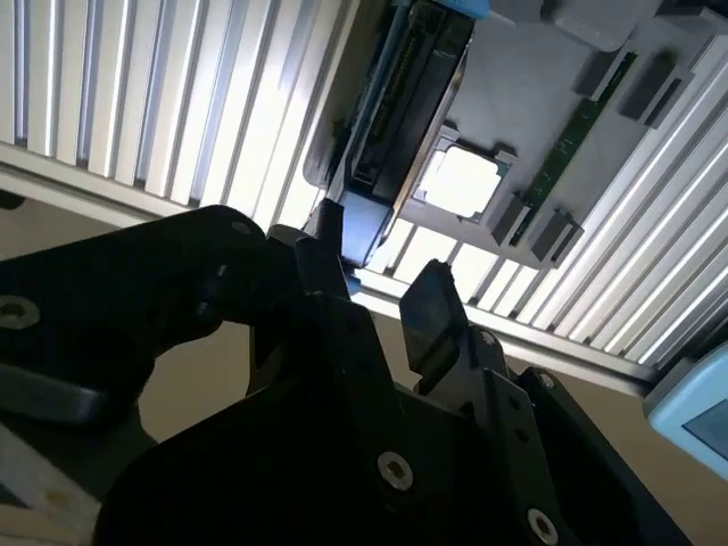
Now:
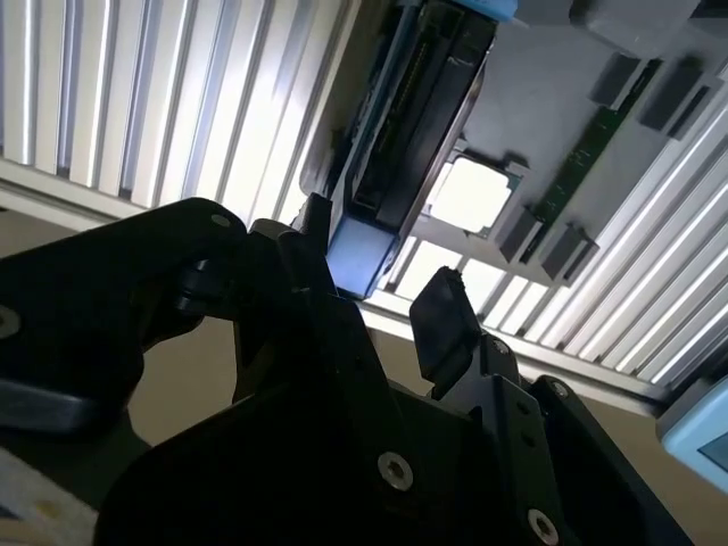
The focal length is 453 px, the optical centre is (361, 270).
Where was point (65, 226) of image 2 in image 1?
[83, 215]
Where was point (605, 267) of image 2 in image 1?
[593, 250]
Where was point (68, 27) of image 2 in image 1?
[89, 27]
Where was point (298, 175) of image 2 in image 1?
[302, 165]
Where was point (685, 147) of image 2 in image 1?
[663, 135]
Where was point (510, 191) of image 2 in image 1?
[499, 178]
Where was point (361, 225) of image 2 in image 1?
[359, 198]
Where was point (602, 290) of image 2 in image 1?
[589, 273]
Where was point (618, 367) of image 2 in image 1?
[606, 348]
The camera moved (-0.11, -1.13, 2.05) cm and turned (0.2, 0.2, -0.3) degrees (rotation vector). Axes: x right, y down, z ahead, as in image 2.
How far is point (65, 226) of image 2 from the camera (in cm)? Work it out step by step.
Same point in image 1: (83, 215)
Lens distortion: small
Corrected for the turn = (83, 215) rotated by (-0.2, -0.2, 0.3) degrees = (81, 215)
Shift in x = 81 − 65 = 16 px
Pixels from centre = 81 − 361 = -280 px
Depth = (focal length × move right − pixels from centre × move ahead) / shift = (453 × (-0.11) − (-280) × 2.05) / 16 = (-49.83 − (-574)) / 16 = 524.17 / 16 = 32.8 cm
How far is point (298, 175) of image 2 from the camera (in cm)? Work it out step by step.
Same point in image 1: (302, 165)
Lens distortion: small
Corrected for the turn = (302, 165) rotated by (-0.2, -0.2, 0.3) degrees = (301, 166)
Shift in y = 166 − 175 = -9 px, too small to triangulate
Estimated depth ≈ 29.9 cm
